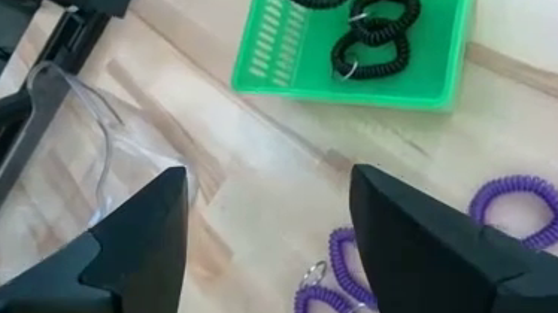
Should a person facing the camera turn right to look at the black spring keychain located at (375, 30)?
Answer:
No
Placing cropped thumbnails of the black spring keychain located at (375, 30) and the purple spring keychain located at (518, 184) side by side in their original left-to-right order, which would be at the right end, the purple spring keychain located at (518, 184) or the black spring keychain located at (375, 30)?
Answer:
The purple spring keychain
